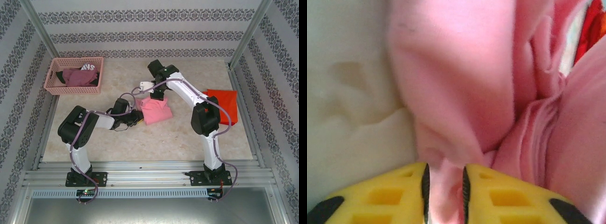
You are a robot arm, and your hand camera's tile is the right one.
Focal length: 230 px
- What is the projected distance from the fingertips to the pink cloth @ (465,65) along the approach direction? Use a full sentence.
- Ignoring sideways offset, the pink cloth @ (465,65) is ahead of the fingertips along the approach axis by 0.01 m.
